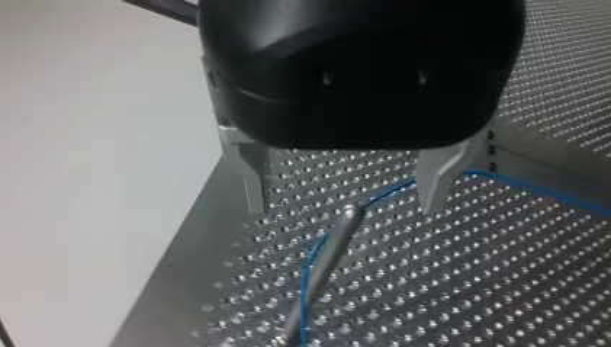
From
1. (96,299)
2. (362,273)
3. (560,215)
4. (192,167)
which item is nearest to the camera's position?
(96,299)

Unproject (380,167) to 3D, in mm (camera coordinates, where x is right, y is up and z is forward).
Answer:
(81, 6, 472)

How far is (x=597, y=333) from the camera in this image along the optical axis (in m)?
0.394

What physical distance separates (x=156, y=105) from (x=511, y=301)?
0.396 metres

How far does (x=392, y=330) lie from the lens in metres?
0.348

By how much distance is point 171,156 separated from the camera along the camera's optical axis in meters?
0.423

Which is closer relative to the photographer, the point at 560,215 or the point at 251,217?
the point at 251,217

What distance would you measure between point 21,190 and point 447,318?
1.195ft

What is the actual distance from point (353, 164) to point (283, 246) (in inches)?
5.20

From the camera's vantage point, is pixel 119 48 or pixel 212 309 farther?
pixel 119 48

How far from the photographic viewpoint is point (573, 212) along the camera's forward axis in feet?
1.634

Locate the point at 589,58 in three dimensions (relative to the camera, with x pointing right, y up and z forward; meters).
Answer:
(0.508, 0.205, 0.790)

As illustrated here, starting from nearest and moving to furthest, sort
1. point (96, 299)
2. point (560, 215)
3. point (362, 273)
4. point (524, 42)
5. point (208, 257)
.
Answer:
point (96, 299)
point (208, 257)
point (362, 273)
point (560, 215)
point (524, 42)

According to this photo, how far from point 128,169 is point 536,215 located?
0.422 m

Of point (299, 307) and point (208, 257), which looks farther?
point (208, 257)

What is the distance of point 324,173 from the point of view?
445 mm

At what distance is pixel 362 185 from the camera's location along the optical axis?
44.7 centimetres

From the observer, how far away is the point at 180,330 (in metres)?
0.310

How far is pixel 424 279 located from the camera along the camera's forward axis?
38.7cm

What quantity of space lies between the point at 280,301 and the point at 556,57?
0.682m

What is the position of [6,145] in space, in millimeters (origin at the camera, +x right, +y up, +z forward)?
(-255, 23, 381)

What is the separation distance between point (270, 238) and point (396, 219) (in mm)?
130

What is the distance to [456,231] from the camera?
17.13 inches
